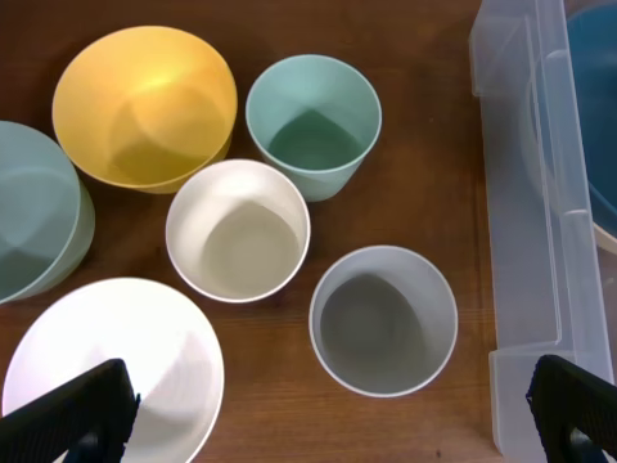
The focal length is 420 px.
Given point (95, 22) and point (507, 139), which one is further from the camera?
point (95, 22)

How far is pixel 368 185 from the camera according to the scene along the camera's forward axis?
1.047ft

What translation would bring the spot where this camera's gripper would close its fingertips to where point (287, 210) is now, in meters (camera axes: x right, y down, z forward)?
(-0.019, -0.048, 0.174)

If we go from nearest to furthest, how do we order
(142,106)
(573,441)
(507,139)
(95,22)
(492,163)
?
(573,441), (507,139), (492,163), (142,106), (95,22)

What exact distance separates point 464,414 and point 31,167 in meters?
0.35

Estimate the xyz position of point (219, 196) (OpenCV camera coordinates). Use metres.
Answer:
(-0.054, -0.022, 0.261)

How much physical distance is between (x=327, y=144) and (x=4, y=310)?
25.3 cm

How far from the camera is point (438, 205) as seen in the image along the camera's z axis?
31.5cm

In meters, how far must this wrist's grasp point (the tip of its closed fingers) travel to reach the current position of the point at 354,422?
0.21

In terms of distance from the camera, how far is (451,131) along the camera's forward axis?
331mm

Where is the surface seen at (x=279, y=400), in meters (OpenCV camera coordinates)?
(-0.019, 0.113, 0.280)

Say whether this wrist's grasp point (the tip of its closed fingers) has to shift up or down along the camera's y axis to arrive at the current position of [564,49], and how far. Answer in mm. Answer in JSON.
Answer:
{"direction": "up", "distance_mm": 122}

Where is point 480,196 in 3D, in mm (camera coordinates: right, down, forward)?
(134, -28, 317)

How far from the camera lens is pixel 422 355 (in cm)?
23.7

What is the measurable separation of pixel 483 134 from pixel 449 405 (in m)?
0.21

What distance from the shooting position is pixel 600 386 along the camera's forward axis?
0.07m

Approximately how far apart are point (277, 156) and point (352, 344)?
0.15 meters

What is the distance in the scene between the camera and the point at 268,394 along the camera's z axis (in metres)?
0.28

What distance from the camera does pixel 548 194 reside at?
19.0 centimetres

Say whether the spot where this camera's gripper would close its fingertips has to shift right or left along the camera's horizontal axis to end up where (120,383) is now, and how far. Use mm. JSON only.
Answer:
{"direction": "left", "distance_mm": 46}

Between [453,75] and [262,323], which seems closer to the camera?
[262,323]

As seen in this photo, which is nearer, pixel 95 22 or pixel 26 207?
pixel 26 207

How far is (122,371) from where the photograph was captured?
96 mm

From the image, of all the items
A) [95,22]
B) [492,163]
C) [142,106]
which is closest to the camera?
[492,163]

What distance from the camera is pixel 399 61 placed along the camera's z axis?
1.141 feet

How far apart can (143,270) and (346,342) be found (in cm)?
15.2

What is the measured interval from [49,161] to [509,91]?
1.047 feet
